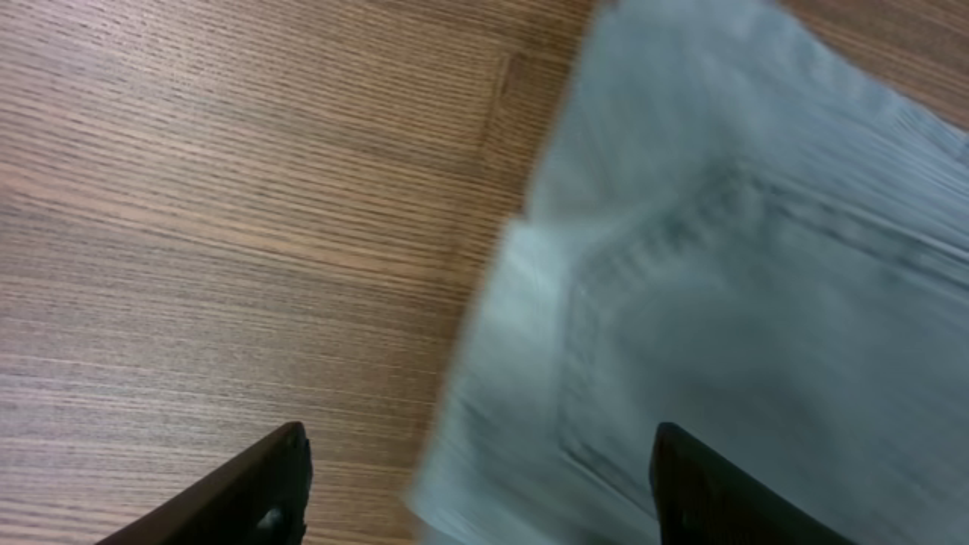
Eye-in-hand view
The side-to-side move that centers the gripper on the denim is 11 centimeters to the right.
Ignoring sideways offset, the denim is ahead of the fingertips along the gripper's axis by 12 centimeters.
